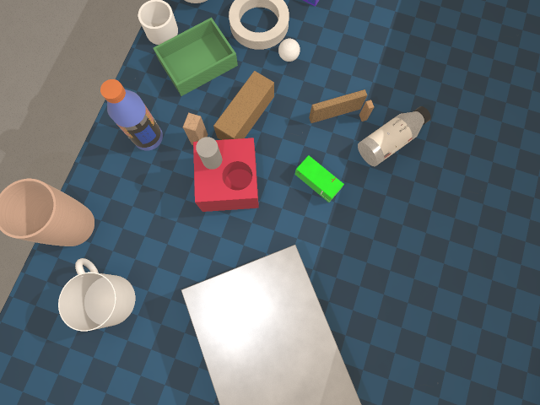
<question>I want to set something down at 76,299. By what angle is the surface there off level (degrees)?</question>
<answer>Around 90 degrees</answer>
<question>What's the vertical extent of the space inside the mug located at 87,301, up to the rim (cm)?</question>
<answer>Around 7.5 cm</answer>
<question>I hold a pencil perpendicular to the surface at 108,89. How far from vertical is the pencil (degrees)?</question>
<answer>Around 0 degrees</answer>
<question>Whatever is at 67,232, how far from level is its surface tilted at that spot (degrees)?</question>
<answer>Around 88 degrees</answer>
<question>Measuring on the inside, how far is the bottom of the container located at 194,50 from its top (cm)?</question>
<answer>Around 3.3 cm</answer>
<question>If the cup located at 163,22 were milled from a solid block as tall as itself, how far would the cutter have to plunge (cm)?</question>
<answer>Around 4.3 cm</answer>
